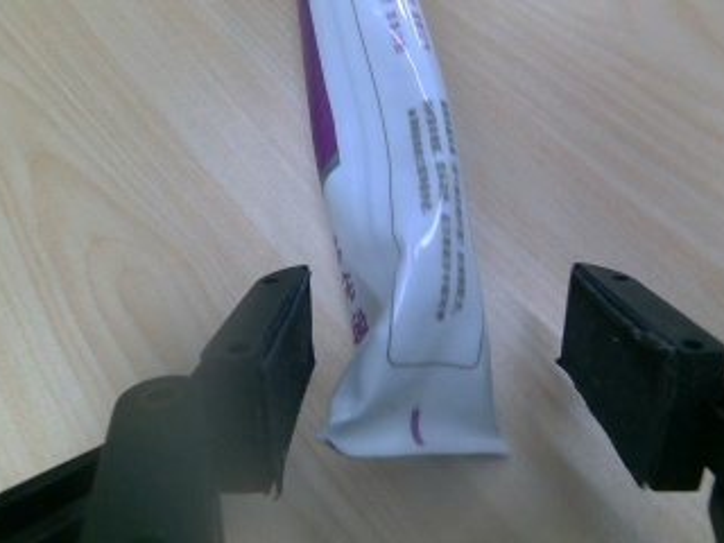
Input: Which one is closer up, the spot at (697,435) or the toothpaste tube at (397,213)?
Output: The spot at (697,435)
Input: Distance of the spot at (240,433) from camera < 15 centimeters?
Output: Yes
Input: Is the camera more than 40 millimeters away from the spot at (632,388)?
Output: Yes
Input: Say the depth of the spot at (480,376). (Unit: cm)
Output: Approximately 10.6 centimeters
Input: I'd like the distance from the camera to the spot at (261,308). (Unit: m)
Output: Approximately 0.082 meters
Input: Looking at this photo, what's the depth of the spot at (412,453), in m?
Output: Approximately 0.097 meters
